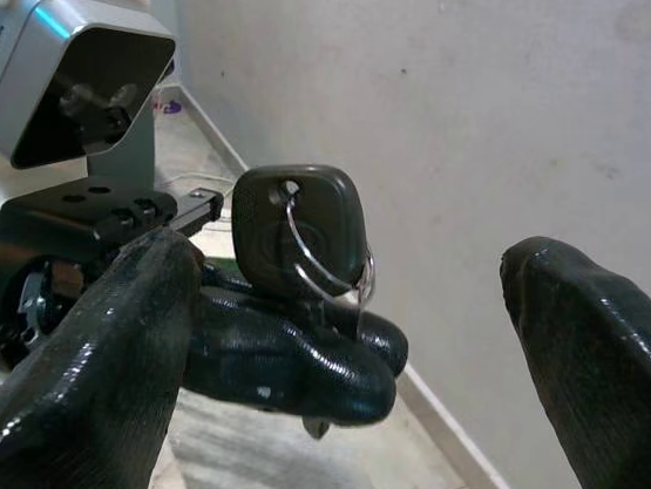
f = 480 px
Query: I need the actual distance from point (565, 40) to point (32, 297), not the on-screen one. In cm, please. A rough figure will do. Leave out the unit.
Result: 69
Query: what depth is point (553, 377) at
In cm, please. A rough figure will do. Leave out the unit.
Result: 8
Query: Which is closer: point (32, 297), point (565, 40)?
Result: point (32, 297)
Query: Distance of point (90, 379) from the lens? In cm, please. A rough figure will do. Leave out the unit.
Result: 6
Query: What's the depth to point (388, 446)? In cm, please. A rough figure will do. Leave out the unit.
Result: 102
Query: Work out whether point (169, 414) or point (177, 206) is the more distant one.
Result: point (177, 206)
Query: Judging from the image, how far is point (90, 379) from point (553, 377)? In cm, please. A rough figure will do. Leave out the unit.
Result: 7
